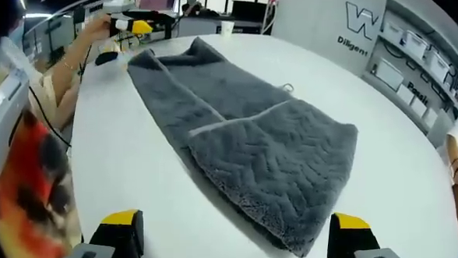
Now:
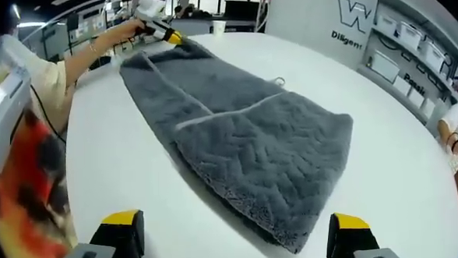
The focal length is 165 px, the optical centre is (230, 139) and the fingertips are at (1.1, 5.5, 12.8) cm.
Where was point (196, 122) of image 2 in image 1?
[209, 128]
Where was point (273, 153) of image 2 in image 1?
[284, 162]
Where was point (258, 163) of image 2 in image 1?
[269, 172]
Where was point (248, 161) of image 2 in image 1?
[260, 170]
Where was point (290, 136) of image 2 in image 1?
[298, 145]
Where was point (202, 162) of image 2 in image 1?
[216, 169]
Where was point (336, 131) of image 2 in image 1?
[342, 142]
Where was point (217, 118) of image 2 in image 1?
[229, 125]
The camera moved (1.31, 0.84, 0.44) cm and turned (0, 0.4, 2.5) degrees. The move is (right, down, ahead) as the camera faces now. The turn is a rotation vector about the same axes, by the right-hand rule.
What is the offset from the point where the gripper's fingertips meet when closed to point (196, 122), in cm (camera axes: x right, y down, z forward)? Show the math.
In image 1: (209, 128)
Lens distortion: too large to triangulate
Estimated depth: about 17.6 cm
Right of the camera: about -3.8 cm
Down from the camera: about -1.9 cm
From the fingertips = (right, down, depth) - fingertips = (-3.8, -1.9, 17.6) - (1.1, 5.5, 12.8) = (-4.9, -7.4, 4.8) cm
If I closed now, would that point be between the fingertips? no
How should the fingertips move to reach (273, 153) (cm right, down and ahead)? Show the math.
In image 1: (284, 162)
Lens distortion: too large to triangulate
Estimated depth: about 17.5 cm
Right of the camera = (x - centre x) * depth / focal length = (273 - 230) * 17.5 / 165 = 4.6 cm
Down from the camera = (y - centre y) * depth / focal length = (153 - 139) * 17.5 / 165 = 1.5 cm
From the fingertips = (right, down, depth) - fingertips = (4.6, 1.5, 17.5) - (1.1, 5.5, 12.8) = (3.5, -4.0, 4.7) cm
If I closed now, would that point be between the fingertips? no
